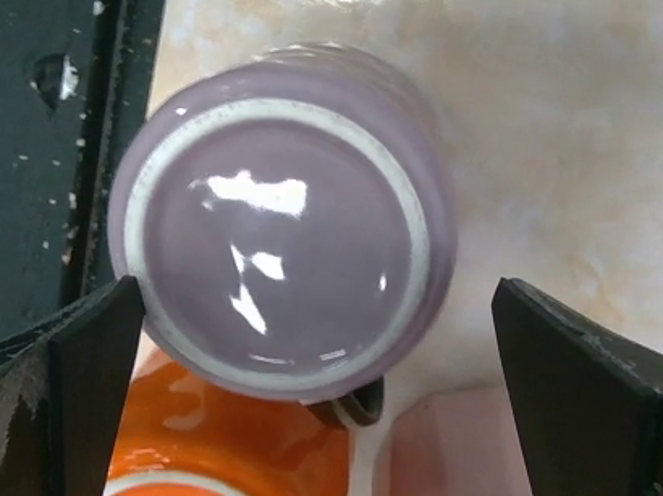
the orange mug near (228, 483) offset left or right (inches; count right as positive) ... -1
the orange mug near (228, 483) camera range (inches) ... 6
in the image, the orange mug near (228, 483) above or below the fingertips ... below
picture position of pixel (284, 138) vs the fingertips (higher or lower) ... higher
